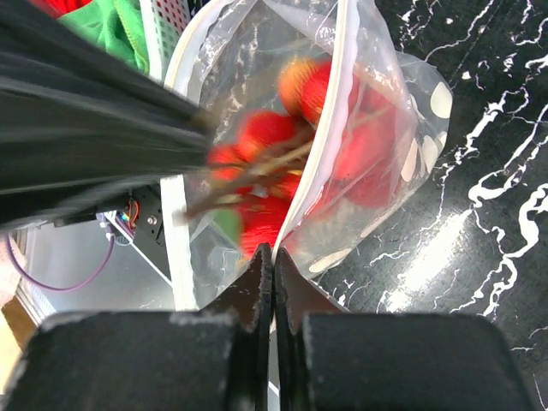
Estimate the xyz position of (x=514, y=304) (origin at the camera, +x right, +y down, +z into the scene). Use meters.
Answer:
(0.207, 0.083, 0.289)

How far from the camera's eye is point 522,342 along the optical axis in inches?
11.44

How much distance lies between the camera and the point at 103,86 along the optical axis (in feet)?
0.279

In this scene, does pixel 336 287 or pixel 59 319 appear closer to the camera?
pixel 59 319

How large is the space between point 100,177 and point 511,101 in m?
0.307

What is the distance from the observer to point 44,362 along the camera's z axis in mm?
31

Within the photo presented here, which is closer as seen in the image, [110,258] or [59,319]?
[59,319]

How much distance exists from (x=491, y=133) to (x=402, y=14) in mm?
132

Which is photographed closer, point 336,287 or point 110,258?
point 336,287

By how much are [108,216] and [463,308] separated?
0.555 m

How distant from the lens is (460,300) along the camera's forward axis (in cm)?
31.2

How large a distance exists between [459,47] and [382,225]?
6.74 inches

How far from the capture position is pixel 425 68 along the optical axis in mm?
296

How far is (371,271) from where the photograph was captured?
1.162 ft

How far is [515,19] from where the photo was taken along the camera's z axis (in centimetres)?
26.0

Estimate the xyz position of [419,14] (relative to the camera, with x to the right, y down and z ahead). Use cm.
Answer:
(12.6, -17.2, 29.3)

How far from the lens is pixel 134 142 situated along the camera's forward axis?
0.293ft

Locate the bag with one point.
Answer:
(409, 101)
